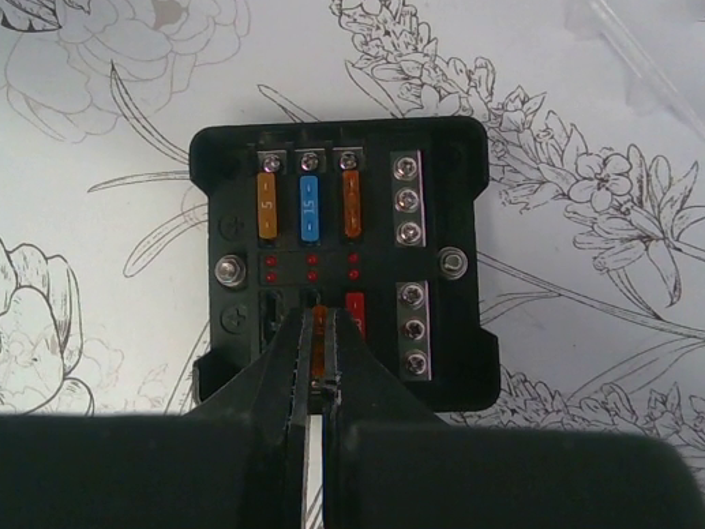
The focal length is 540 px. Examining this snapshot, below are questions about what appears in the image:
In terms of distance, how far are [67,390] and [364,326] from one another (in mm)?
111

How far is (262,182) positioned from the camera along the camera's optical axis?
156 mm

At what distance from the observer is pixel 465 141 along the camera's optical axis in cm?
16.2

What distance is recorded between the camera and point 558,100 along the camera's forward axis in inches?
7.55

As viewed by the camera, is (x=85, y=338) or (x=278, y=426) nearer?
(x=278, y=426)

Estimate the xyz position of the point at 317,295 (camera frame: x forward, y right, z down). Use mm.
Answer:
(161, -11, 9)

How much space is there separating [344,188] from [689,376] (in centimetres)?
13.5

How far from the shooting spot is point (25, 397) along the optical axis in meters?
0.18

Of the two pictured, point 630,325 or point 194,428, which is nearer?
point 194,428

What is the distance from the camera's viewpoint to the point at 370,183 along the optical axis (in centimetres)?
16.3

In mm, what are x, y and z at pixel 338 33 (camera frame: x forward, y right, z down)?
(193, -5, -84)

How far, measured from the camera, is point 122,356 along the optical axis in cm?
18.5

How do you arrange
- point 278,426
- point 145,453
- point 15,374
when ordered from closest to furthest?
point 145,453 < point 278,426 < point 15,374

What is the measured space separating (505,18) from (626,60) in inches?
1.78

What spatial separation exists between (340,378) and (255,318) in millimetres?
74

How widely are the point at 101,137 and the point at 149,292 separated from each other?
2.36 inches

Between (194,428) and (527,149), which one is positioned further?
(527,149)

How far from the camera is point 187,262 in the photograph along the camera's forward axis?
188 mm

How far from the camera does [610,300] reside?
188 mm

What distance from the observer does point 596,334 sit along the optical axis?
18.7 cm

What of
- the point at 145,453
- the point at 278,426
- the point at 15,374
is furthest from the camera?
the point at 15,374

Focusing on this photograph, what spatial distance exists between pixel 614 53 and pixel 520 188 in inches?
2.34

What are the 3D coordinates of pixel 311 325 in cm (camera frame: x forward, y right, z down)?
(12.6, -1.0, 1.4)
